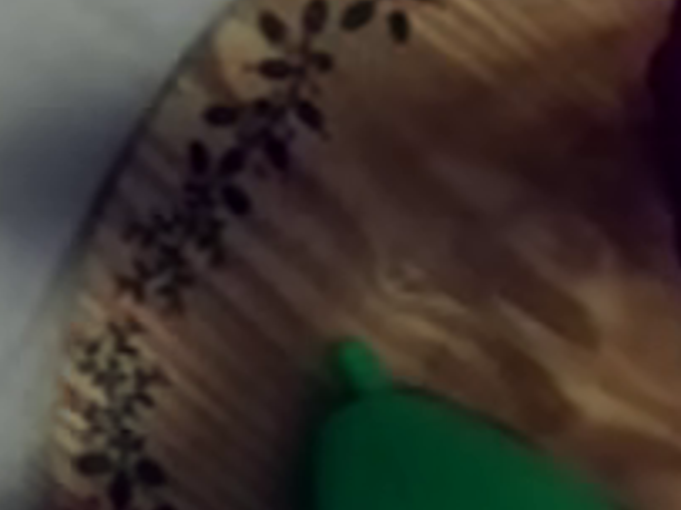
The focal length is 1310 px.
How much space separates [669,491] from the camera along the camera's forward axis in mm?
295

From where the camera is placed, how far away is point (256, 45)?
0.277m

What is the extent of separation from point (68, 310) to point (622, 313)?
0.125 meters

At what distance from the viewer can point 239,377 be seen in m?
0.275

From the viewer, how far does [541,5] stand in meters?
0.292

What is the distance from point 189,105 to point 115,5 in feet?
0.101

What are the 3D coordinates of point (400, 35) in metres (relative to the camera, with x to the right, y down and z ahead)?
(0.013, -0.048, 0.285)

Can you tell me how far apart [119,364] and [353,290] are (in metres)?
0.054

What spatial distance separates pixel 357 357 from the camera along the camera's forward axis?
27.9 centimetres

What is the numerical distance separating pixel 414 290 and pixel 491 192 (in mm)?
28

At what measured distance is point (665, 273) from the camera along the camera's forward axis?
298 millimetres

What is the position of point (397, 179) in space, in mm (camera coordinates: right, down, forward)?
(12, -17, 286)

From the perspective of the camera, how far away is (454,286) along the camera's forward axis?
28.9cm

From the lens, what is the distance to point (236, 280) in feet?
0.905

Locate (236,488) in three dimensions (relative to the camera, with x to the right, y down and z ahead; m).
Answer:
(-0.022, 0.049, 0.273)

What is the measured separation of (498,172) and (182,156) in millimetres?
71

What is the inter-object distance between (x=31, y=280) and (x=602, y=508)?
12.9cm

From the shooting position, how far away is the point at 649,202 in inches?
11.73
